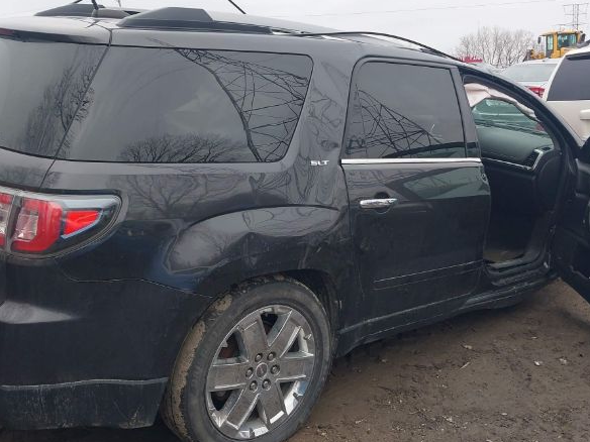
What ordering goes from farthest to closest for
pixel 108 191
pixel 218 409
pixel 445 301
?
1. pixel 445 301
2. pixel 218 409
3. pixel 108 191

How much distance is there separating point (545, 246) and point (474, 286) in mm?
821

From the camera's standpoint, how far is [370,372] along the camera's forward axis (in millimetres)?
3443

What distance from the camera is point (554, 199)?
3959 mm

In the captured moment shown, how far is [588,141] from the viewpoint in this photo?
3.84m

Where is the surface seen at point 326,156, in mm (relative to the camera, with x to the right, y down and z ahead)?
(138, -279, 2703)

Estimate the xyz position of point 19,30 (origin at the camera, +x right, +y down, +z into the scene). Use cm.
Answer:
(-107, -74, 240)

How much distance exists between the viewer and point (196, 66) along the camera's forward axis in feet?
7.92

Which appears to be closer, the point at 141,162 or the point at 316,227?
the point at 141,162

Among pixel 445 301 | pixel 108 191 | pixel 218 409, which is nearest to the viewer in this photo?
pixel 108 191

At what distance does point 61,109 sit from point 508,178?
120 inches

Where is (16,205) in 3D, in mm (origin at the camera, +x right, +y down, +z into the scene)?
(-922, -52, 2074)

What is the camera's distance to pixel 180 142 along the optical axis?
7.58ft

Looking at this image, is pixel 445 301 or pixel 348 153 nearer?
pixel 348 153

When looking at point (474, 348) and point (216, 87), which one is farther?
point (474, 348)

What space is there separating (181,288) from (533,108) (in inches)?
101

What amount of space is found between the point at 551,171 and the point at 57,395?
3.12 meters

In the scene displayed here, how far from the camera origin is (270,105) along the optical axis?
2.58 metres

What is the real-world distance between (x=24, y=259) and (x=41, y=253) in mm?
58

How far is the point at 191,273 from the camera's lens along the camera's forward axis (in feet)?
7.39

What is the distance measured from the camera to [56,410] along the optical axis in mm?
2192

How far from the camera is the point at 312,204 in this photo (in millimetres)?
2620

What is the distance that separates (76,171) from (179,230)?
1.33 feet
